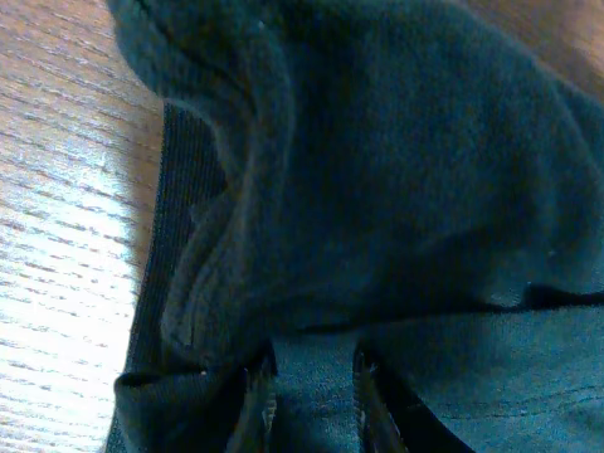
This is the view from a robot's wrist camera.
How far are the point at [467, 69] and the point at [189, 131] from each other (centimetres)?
roughly 5.7 cm
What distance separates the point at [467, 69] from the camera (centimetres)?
The point at [467, 69] sits about 8.2 cm away.
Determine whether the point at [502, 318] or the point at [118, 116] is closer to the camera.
It's the point at [118, 116].
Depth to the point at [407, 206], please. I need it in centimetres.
I'd estimate 8.8 cm.
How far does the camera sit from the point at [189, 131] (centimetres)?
Estimated at 8.0 cm.
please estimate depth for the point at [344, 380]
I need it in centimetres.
I'd estimate 9.9 cm.
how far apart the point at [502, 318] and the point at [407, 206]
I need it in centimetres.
Roughly 4.2 cm in a straight line.
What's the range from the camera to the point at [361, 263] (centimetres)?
Roughly 9.2 cm.
